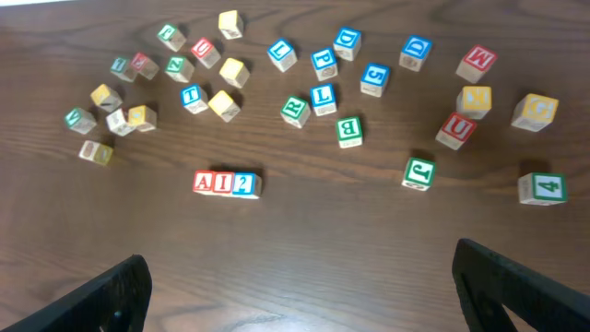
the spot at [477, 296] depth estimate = 8.3 cm
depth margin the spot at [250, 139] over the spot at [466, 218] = 9.5 cm
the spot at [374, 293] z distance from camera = 35.8 cm
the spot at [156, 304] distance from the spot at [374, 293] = 29.9 cm
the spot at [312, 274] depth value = 38.1 cm
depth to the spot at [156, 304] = 41.8 cm
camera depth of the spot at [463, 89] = 37.0 cm
